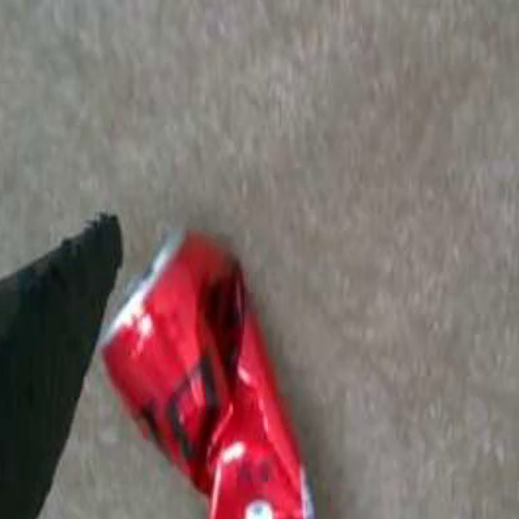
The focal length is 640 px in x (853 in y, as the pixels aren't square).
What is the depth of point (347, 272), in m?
0.276
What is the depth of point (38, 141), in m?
0.296
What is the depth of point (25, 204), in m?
0.297
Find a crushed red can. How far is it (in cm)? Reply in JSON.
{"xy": [184, 349], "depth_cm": 24.2}
